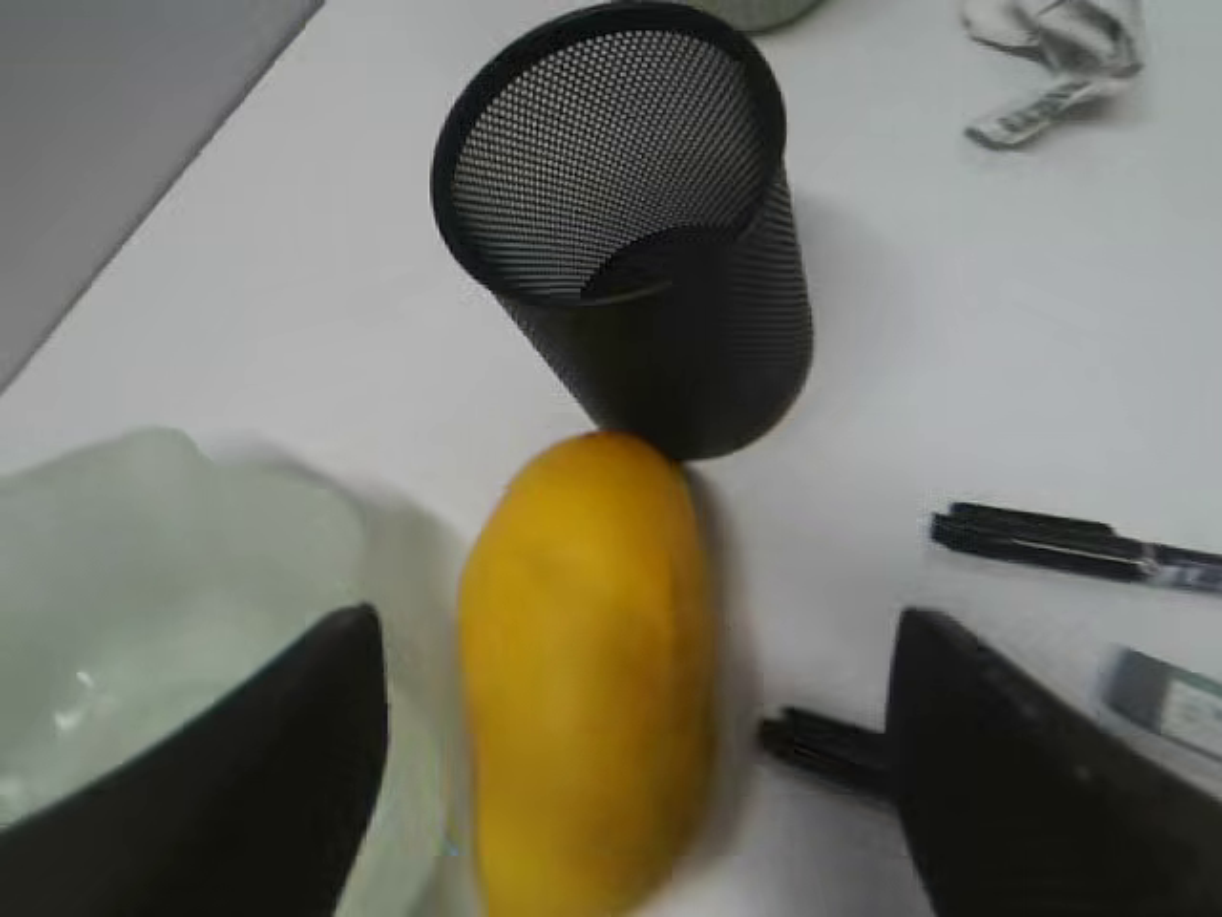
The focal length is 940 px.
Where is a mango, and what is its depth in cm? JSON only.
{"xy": [583, 669], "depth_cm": 20.9}
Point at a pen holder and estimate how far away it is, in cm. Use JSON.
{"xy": [631, 230], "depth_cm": 29.3}
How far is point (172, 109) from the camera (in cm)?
38.1
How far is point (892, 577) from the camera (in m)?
0.25
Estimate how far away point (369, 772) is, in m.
0.11
